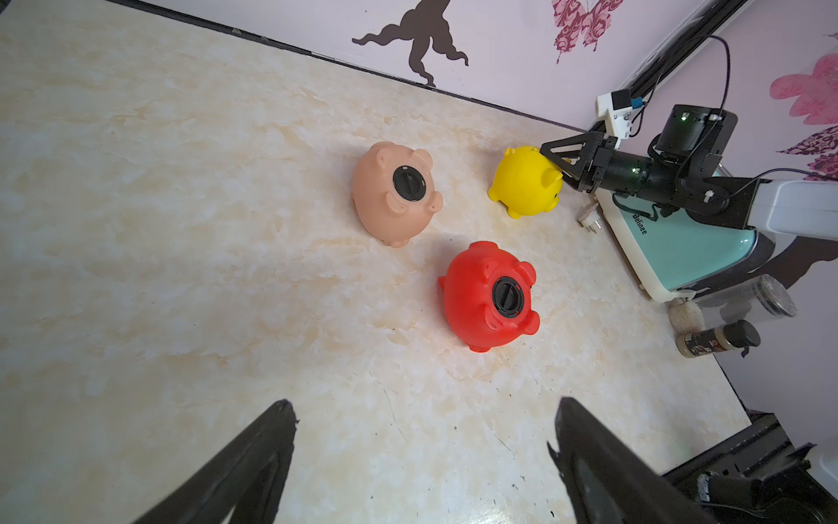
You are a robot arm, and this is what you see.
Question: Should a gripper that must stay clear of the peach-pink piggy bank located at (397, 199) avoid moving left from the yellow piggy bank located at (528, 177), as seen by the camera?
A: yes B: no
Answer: A

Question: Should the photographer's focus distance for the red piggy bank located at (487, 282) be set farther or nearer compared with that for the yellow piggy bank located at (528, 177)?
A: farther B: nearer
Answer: B

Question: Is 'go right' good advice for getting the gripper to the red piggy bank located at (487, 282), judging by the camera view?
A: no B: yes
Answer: B

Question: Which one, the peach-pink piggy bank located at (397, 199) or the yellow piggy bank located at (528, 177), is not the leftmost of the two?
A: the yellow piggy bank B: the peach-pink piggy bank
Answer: A

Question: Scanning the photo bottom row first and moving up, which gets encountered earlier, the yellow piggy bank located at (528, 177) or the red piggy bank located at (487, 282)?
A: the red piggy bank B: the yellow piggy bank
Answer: A

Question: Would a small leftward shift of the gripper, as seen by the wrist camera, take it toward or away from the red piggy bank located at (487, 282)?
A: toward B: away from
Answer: B

